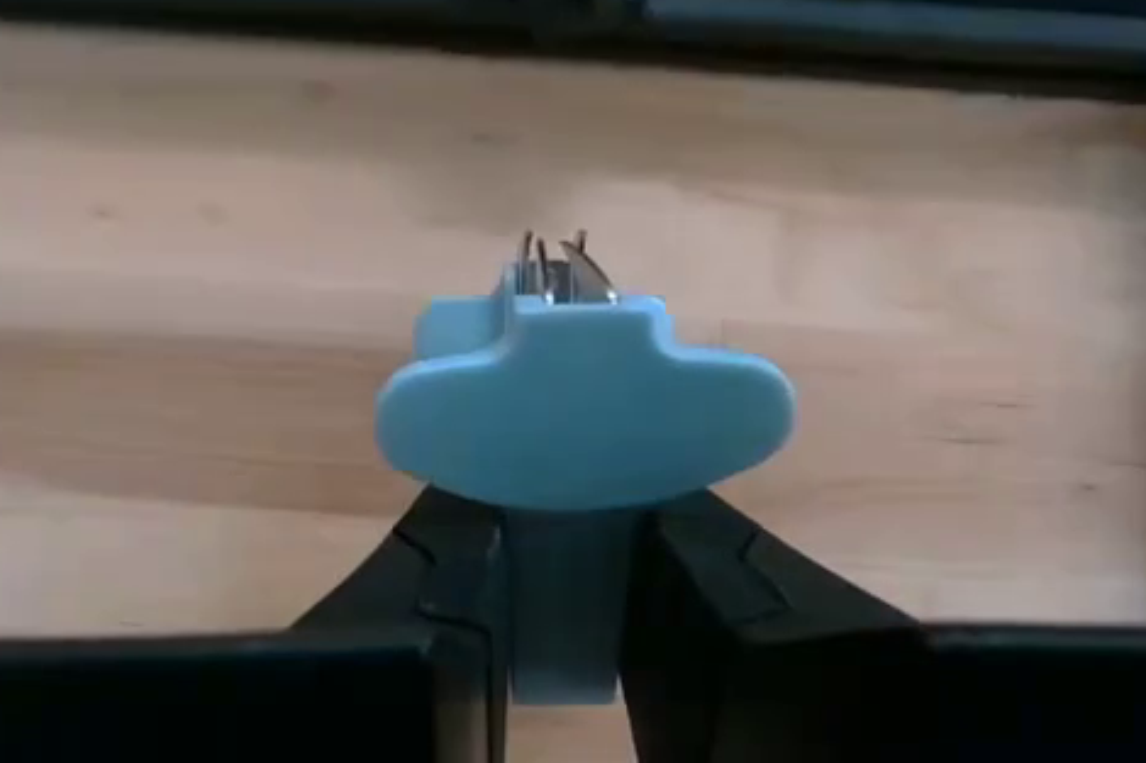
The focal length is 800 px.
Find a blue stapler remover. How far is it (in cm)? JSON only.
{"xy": [554, 410], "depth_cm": 7.5}
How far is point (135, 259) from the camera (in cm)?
16.3
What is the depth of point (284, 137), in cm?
16.7
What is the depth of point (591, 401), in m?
0.07
